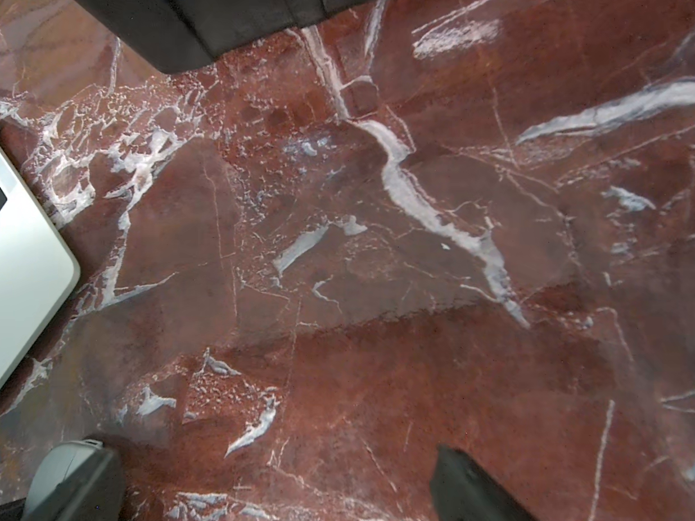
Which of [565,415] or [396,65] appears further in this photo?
[396,65]

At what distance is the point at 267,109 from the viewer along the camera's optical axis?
210 mm

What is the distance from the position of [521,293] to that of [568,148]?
6.0 cm

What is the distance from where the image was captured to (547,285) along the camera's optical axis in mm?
171

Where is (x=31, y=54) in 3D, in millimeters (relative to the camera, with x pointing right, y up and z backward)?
(-257, 157, -262)

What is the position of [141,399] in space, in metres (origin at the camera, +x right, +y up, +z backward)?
(-0.115, -0.073, -0.195)

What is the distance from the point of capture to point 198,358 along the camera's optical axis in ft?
0.634

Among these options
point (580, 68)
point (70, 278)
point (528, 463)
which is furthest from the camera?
point (70, 278)

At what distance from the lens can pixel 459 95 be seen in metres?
0.190

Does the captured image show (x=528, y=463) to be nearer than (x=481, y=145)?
Yes

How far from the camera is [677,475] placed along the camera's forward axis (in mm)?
154

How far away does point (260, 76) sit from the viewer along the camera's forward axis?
214mm

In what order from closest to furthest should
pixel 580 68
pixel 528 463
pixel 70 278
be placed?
pixel 528 463 < pixel 580 68 < pixel 70 278

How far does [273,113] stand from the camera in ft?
0.684

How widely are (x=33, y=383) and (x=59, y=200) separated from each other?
0.115 m

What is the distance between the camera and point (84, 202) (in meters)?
0.226

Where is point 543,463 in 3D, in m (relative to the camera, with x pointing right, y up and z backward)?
(0.071, -0.071, -0.161)

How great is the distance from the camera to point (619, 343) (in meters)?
0.163

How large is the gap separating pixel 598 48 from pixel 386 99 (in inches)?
3.44

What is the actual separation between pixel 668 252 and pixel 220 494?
0.690 ft

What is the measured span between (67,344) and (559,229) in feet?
0.884

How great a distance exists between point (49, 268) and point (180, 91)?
0.135 m

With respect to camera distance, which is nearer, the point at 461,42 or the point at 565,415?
the point at 565,415
